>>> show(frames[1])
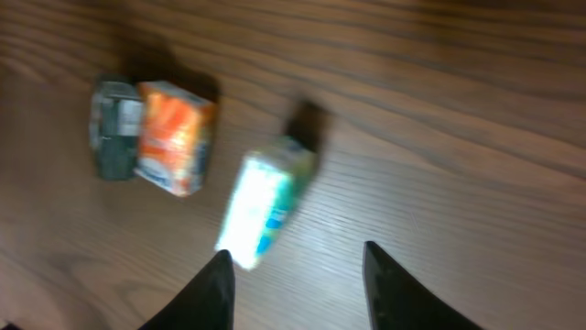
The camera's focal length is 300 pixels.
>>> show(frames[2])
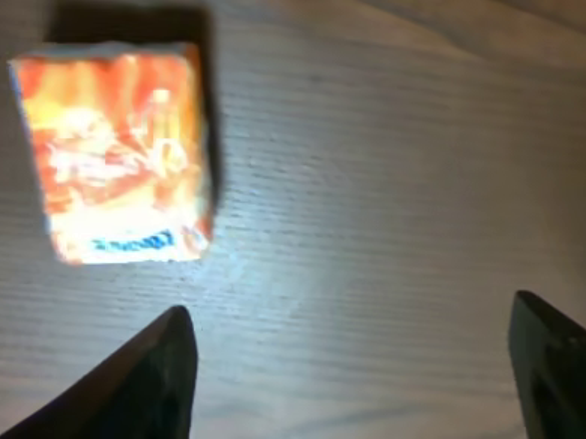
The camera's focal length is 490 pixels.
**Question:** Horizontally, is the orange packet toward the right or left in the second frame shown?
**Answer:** left

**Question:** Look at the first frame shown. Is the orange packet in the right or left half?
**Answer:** left

